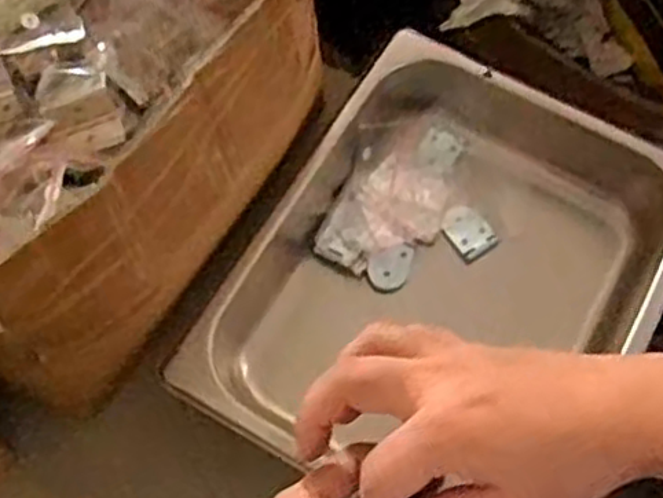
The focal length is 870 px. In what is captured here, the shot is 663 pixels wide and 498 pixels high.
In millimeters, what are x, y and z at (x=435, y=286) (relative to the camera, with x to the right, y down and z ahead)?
(78, 28, 648)

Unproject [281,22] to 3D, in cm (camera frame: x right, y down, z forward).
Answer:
(-2.7, -12.2, 46.7)

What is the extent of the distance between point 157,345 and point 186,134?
0.653 feet

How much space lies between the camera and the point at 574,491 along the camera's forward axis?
33.4 centimetres

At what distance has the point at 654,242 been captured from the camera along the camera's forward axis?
2.072ft

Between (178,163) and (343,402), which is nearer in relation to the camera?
(343,402)

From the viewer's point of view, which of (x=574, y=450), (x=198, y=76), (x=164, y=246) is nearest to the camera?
(x=574, y=450)

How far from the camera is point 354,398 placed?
14.23 inches

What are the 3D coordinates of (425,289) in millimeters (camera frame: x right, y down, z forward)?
(70, 30, 646)

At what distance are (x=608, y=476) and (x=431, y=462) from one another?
0.068m

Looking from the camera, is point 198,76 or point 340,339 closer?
point 198,76

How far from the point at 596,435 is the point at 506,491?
41 mm

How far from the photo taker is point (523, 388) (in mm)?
344

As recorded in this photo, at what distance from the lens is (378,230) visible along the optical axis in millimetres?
635

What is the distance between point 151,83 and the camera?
1.705 feet

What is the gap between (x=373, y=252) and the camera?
25.11 inches

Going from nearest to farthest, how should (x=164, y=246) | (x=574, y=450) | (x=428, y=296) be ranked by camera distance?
(x=574, y=450) < (x=164, y=246) < (x=428, y=296)

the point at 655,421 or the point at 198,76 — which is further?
the point at 198,76

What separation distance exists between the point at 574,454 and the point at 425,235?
329 mm

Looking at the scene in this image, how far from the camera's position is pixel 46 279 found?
0.424 m

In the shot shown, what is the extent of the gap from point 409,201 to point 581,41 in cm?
25.5

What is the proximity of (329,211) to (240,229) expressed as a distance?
7.1 centimetres

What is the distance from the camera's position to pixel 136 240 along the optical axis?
45.3 cm
